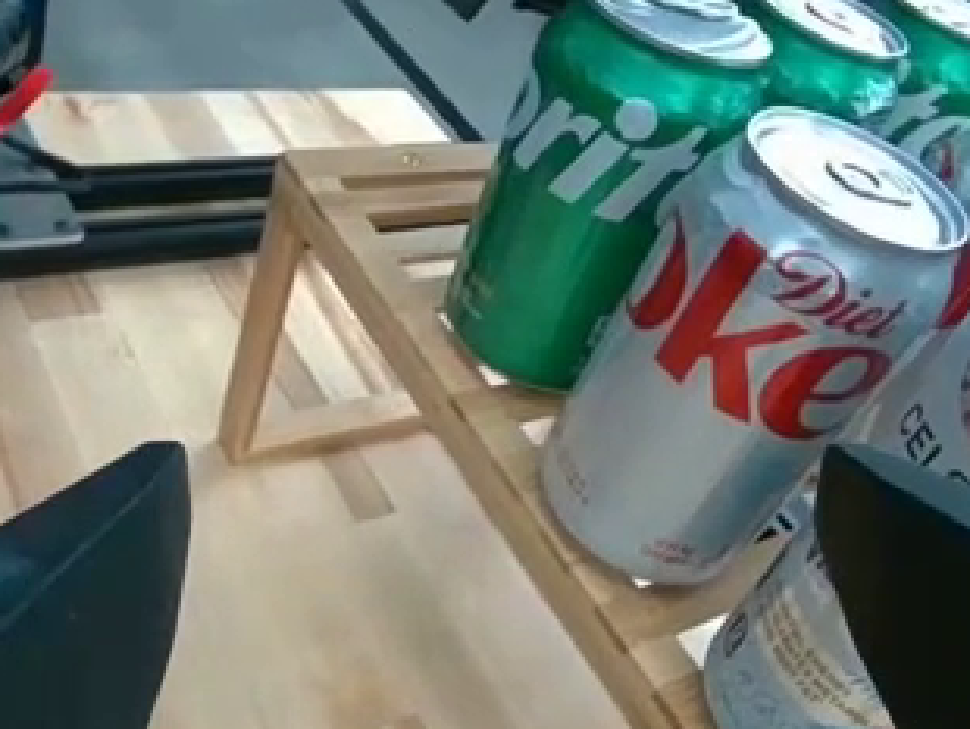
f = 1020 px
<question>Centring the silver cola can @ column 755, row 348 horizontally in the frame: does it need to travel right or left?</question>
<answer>Left</answer>
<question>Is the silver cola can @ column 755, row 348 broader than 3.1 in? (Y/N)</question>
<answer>N</answer>
